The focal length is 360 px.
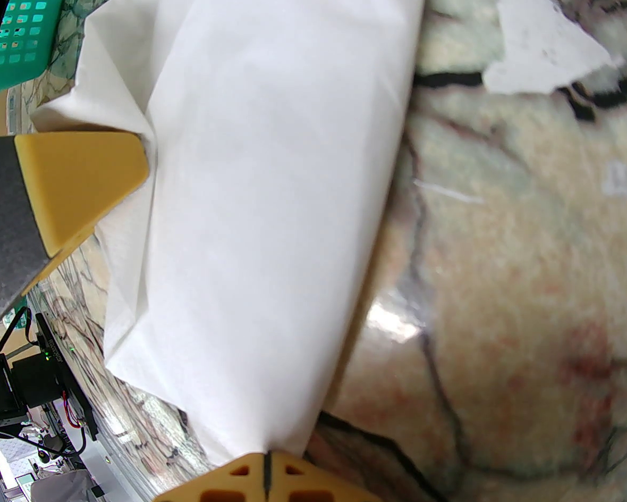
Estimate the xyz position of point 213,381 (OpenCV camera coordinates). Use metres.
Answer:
(-0.026, 0.035, 0.090)

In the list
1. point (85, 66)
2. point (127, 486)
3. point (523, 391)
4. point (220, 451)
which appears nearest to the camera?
point (523, 391)

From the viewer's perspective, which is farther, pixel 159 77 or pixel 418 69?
pixel 159 77

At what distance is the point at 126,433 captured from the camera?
8.16 inches

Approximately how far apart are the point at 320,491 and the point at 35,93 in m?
0.359

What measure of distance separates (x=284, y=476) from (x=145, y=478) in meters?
0.232

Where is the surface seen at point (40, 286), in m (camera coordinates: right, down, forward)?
(-0.315, 0.040, 0.321)

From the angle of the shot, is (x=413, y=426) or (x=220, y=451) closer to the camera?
(x=413, y=426)

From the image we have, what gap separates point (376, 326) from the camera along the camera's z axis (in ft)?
0.222

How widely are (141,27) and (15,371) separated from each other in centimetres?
40.2

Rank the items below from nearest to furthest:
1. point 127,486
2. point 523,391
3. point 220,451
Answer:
1. point 523,391
2. point 220,451
3. point 127,486

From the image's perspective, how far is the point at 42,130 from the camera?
8.1 cm

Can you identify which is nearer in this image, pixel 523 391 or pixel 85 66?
pixel 523 391

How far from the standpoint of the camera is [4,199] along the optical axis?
0.066 metres

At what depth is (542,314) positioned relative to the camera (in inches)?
1.86

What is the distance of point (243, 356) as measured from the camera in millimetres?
81

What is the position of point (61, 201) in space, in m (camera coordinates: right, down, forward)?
(-0.064, -0.013, 0.074)

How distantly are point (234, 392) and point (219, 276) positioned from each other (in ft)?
0.100

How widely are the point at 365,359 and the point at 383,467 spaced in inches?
1.18

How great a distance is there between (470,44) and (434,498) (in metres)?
0.092

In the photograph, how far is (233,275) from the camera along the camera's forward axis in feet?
0.262

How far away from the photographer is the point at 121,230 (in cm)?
10.4

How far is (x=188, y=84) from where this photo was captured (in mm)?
73
